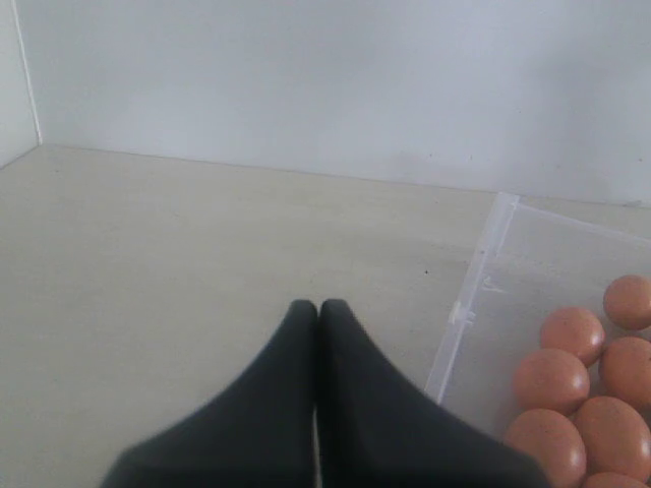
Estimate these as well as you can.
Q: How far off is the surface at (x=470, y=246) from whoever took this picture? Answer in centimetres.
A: 45.5
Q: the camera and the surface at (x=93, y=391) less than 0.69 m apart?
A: Yes
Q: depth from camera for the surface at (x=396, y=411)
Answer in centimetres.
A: 6.9
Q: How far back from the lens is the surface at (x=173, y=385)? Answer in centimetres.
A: 30.5
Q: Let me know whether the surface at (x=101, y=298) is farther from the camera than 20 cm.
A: Yes
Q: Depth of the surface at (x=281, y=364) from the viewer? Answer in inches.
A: 3.3
